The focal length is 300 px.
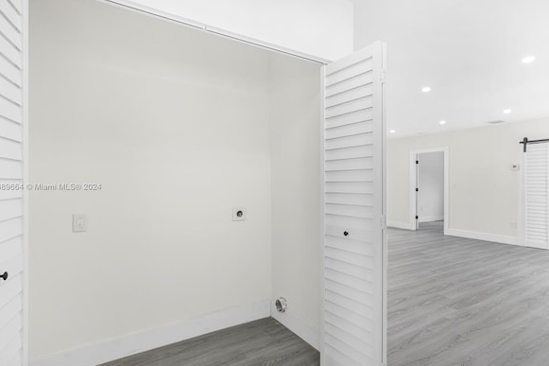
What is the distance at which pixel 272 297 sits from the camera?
9.52 feet

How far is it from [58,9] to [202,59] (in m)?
1.01

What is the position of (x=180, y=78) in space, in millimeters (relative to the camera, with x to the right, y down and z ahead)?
(-779, -866, 2518)

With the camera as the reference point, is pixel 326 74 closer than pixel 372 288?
No

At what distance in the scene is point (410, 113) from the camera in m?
5.65

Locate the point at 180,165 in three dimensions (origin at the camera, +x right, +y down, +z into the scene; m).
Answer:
(-0.78, -0.15, 2.51)

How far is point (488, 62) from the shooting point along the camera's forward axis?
126 inches

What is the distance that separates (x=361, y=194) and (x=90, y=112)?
6.47 feet

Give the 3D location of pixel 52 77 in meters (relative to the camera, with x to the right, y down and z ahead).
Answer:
(-1.49, -0.71, 2.05)

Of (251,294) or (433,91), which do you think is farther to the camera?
(433,91)

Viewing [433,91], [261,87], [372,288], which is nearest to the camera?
[372,288]

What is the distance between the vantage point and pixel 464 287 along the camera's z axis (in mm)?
3661

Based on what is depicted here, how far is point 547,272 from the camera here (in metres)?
4.25

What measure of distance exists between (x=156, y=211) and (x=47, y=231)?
690mm

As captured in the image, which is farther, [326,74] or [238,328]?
[238,328]

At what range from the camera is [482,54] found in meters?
3.00

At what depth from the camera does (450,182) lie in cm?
727

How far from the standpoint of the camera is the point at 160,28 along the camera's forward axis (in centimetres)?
245

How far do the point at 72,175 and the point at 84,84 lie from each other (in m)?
0.65

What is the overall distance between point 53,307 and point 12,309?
116 centimetres

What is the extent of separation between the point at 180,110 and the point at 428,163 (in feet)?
32.8

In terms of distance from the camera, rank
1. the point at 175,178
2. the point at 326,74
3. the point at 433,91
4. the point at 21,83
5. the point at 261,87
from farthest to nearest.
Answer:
the point at 433,91 > the point at 261,87 > the point at 175,178 > the point at 326,74 > the point at 21,83

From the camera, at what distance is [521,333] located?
2545 millimetres
